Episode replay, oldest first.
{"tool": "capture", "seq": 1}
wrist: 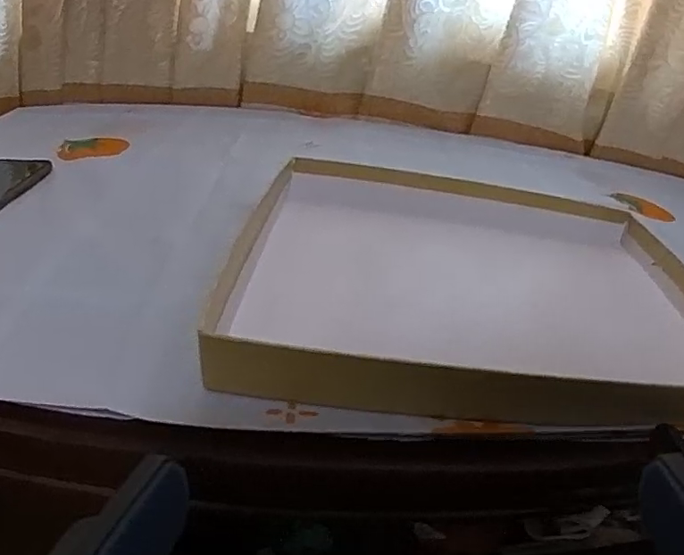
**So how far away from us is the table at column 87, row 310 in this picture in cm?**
The camera's distance to the table at column 87, row 310 comes out to 26.3 centimeters.

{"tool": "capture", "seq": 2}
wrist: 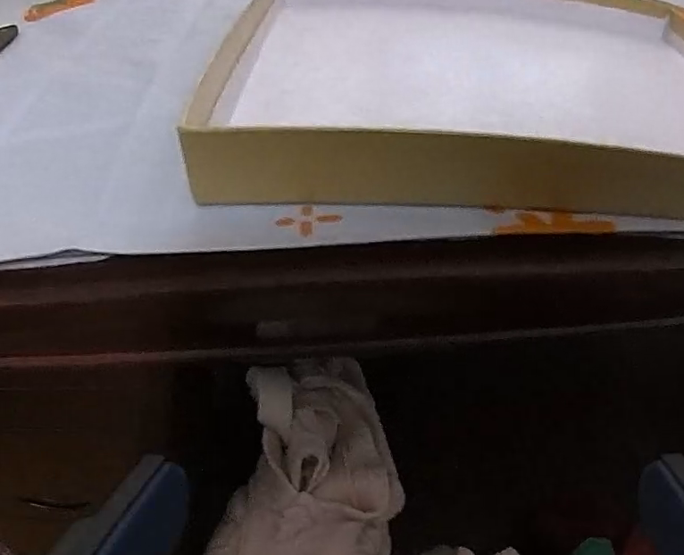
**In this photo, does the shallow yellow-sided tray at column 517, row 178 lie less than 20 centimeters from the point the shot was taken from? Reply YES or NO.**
YES

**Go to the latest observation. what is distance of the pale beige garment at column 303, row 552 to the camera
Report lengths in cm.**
The pale beige garment at column 303, row 552 sits 18.6 centimeters from the camera.

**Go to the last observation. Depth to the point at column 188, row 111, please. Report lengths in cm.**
Along the camera's viewing axis, the point at column 188, row 111 is 16.8 centimeters out.

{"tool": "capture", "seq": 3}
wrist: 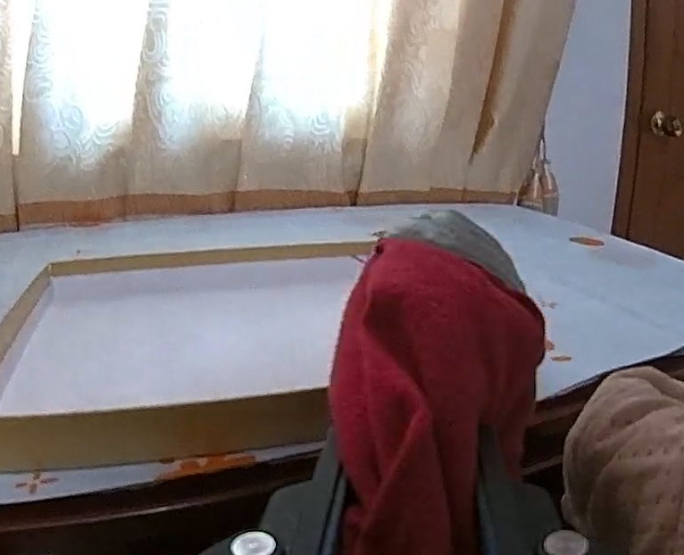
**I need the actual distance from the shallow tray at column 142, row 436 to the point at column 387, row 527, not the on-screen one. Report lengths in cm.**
Straight-line distance, the shallow tray at column 142, row 436 to the point at column 387, row 527: 15.9 centimeters.

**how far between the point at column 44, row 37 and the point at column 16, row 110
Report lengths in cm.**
The direct distance between the point at column 44, row 37 and the point at column 16, row 110 works out to 9.7 centimeters.

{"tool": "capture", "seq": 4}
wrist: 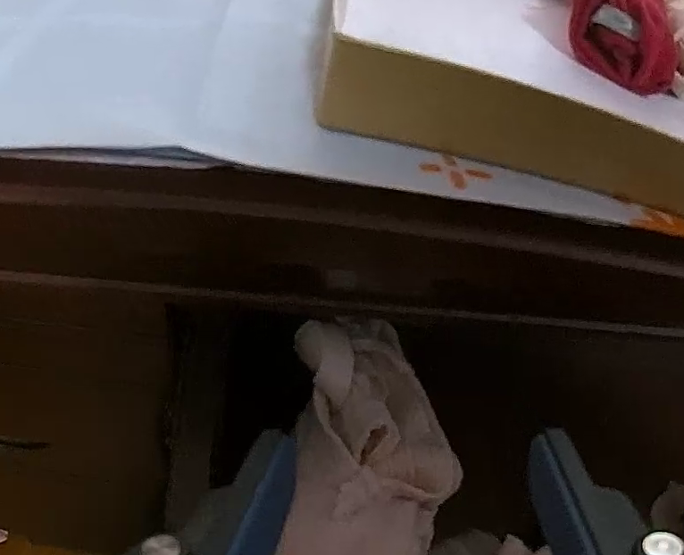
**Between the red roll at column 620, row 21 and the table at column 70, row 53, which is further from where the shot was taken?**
Comparing how far the table at column 70, row 53 and the red roll at column 620, row 21 are from the camera, the farther is the red roll.

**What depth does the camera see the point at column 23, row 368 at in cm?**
The point at column 23, row 368 lies at roughly 25.6 centimeters from the camera.

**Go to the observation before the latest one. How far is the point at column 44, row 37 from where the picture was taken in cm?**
The camera sees the point at column 44, row 37 at a depth of 55.8 centimeters.

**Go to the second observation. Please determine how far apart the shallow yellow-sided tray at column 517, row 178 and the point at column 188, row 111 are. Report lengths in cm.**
A straight line from the shallow yellow-sided tray at column 517, row 178 to the point at column 188, row 111 would be 10.8 centimeters long.

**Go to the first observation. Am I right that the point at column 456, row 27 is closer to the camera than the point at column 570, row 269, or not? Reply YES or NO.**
NO

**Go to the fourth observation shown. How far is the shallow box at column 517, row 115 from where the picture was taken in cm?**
The shallow box at column 517, row 115 has a depth from the camera of 14.2 centimeters.

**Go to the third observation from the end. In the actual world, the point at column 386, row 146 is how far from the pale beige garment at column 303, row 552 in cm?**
The segment joining the point at column 386, row 146 and the pale beige garment at column 303, row 552 has a length of 14.7 centimeters.

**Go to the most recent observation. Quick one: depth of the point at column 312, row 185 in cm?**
Relative to the camera, the point at column 312, row 185 sits at a depth of 14.0 centimeters.

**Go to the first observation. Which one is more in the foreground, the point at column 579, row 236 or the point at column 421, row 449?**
In the comparison between the point at column 579, row 236 and the point at column 421, row 449, the closer to the camera is the point at column 421, row 449.

